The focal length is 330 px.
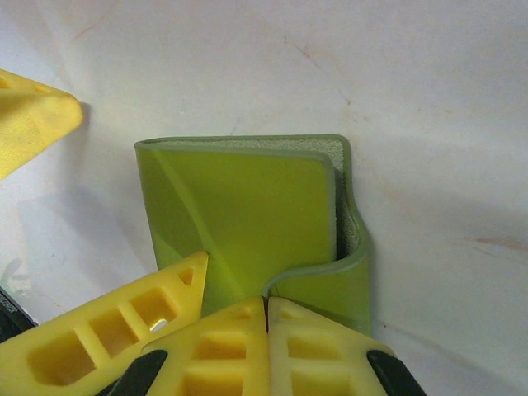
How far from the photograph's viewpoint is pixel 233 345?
0.240 ft

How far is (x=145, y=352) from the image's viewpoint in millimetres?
64

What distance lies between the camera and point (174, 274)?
0.315 ft

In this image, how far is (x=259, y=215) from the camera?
0.306ft

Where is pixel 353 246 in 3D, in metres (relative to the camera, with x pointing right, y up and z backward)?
(0.025, -0.013, -0.089)

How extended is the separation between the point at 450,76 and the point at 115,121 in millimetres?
127

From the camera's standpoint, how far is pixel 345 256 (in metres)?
0.092

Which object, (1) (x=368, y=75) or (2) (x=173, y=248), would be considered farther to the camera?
(2) (x=173, y=248)

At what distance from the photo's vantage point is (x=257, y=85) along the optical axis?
3.79 inches

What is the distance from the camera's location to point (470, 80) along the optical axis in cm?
6.7

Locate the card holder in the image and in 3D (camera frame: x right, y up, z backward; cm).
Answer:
(248, 215), at (-0.4, -0.5, -9.5)

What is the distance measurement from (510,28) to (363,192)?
4.5 centimetres

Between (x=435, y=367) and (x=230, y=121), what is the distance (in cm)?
9.4

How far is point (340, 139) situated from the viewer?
0.084 metres

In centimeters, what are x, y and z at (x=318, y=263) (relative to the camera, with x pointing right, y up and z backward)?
(1.5, -1.8, -8.8)

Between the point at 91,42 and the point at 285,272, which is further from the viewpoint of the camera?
the point at 91,42

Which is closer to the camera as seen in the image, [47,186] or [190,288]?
[190,288]

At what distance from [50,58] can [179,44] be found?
0.093m
